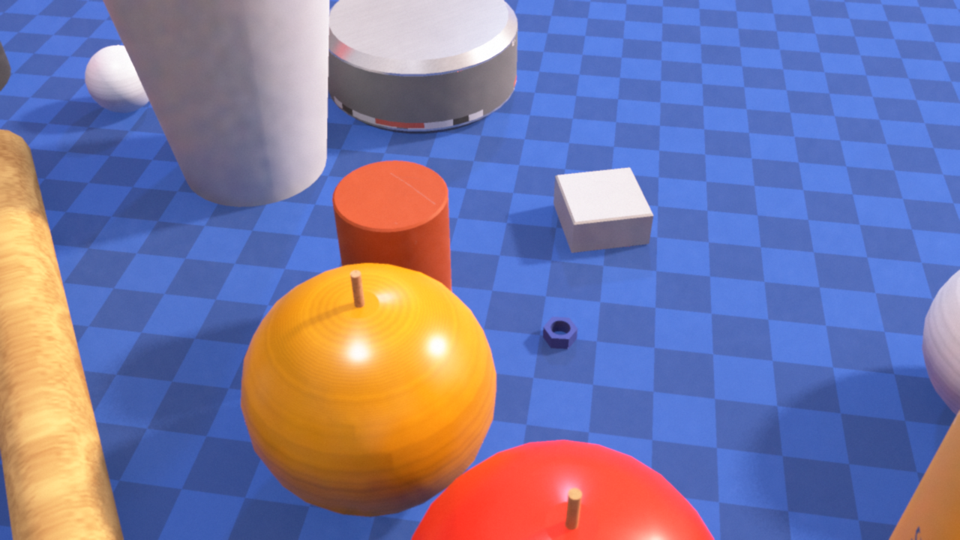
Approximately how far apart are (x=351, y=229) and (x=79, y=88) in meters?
0.22

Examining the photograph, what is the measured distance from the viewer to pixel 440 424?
0.22 metres

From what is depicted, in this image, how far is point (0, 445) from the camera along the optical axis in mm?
246

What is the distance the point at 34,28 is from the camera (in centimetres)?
46.0

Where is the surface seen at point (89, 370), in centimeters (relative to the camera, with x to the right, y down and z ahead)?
(-12.4, 3.2, 29.1)

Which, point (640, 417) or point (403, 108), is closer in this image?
point (640, 417)

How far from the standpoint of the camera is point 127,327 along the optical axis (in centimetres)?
30.5

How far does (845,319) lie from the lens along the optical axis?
30.6cm

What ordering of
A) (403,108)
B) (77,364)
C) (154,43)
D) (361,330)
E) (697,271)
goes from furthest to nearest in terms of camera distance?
1. (403,108)
2. (697,271)
3. (154,43)
4. (77,364)
5. (361,330)

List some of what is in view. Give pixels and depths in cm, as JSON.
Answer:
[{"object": "block", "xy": [602, 210], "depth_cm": 32.6}, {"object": "can", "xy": [421, 61], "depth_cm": 36.5}]

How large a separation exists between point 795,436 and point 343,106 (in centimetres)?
22.8

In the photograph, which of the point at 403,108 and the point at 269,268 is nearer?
the point at 269,268

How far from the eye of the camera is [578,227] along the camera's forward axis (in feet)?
1.06

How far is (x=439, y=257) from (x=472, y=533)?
0.367 feet

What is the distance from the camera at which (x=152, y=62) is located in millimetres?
306

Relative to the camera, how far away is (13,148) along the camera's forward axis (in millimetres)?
343

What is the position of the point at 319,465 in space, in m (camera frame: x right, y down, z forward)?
(-0.038, 0.046, 0.216)

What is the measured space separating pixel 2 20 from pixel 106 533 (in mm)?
343
